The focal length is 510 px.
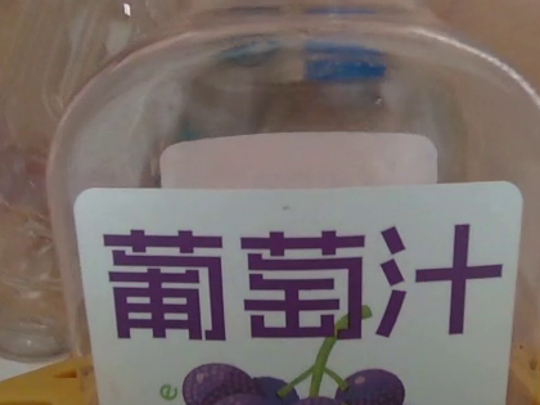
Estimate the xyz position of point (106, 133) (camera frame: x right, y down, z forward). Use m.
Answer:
(-0.019, -0.008, 0.061)

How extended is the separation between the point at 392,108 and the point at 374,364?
3.1cm

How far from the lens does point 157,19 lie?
0.544ft

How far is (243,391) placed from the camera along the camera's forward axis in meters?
0.062

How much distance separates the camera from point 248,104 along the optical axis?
0.191ft

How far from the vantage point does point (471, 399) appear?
6.3 centimetres

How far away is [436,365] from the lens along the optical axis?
61 millimetres

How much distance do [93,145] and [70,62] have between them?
0.122 meters

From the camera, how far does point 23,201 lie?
18.4 centimetres

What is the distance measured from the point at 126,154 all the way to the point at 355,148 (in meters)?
0.027

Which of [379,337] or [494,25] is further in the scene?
[494,25]

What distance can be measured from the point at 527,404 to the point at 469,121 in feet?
0.136

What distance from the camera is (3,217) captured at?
184 mm

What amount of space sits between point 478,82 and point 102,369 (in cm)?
5.8

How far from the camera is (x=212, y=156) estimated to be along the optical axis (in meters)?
0.058

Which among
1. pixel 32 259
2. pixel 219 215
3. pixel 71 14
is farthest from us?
pixel 32 259

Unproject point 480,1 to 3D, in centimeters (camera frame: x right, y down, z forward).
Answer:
(7.5, -7.1, 17.2)

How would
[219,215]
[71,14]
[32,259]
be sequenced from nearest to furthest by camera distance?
[219,215] → [71,14] → [32,259]

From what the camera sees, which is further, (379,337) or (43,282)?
(43,282)

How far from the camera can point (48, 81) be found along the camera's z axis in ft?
0.555

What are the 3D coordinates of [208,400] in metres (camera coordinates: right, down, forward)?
(-0.007, 0.024, 0.062)

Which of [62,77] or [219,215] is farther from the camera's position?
[62,77]
